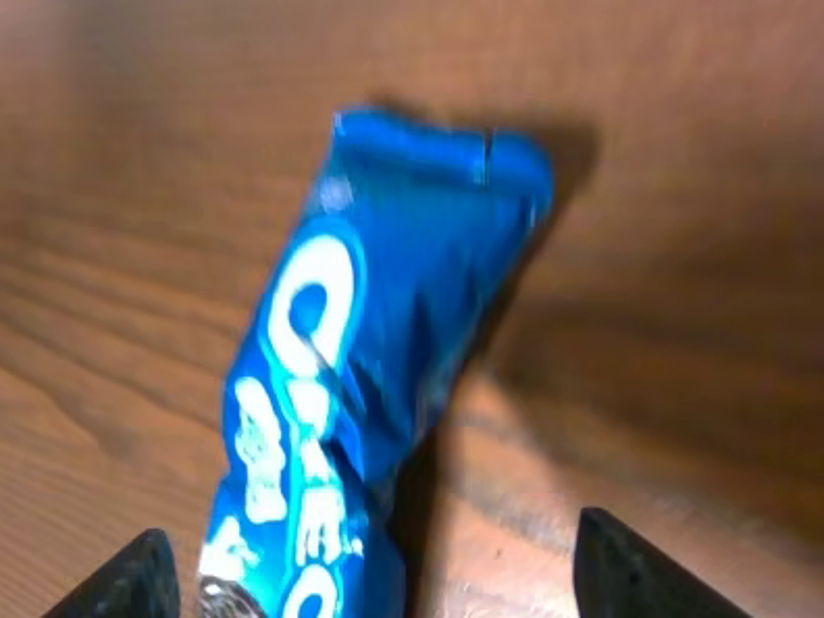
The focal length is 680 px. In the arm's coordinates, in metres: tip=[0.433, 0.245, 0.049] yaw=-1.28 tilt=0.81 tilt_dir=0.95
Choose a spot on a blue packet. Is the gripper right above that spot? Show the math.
Blue packet: at (427, 209)
Spot straight below the gripper: (506, 540)
Gap right in the picture ≈ -0.005 m
Gap up in the picture ≈ 0.066 m
Picture right, in the arm's axes = (cos(yaw), sin(yaw)) = (cos(-1.28), sin(-1.28)) = (0.287, -0.958)
Picture up, in the arm's axes = (-sin(yaw), cos(yaw)) = (0.958, 0.287)
Move = gap right × picture right + gap up × picture up = -0.005 × (0.287, -0.958) + 0.066 × (0.958, 0.287) = (0.062, 0.024) m
Goal = tip + move = (0.433, 0.245) + (0.062, 0.024) = (0.495, 0.269) m
Length of the move = √(0.062² + 0.024²) = 0.066 m
Lined up (within 0.02 m)? 0.066 ≥ 0.02, so no
